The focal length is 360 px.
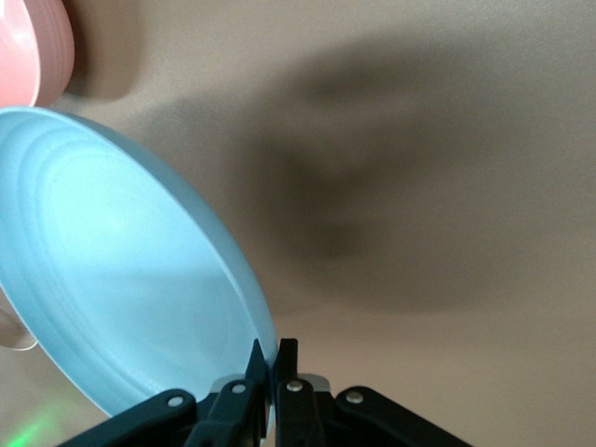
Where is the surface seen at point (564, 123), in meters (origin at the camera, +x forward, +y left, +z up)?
(0.203, -0.151, 0.058)

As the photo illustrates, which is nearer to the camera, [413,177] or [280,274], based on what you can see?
[413,177]

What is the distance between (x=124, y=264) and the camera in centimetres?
19.1

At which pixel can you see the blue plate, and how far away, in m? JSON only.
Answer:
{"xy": [122, 280], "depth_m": 0.197}

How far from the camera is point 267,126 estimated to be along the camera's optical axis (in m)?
0.263

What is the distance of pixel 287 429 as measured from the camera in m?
0.089

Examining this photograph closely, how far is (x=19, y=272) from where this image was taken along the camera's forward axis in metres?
0.197

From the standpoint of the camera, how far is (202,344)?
19.5cm

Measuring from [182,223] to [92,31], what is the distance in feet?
0.716

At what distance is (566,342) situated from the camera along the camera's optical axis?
26.3 centimetres

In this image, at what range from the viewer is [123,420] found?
0.100m

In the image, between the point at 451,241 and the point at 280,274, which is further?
the point at 280,274

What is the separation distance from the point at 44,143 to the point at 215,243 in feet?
0.318

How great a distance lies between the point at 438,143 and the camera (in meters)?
0.231

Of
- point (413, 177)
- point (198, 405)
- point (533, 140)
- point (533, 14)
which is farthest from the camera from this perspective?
point (413, 177)

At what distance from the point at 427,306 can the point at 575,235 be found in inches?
4.39

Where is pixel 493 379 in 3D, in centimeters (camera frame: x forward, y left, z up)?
(29.9, -16.1, -13.0)

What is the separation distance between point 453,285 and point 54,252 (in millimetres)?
265
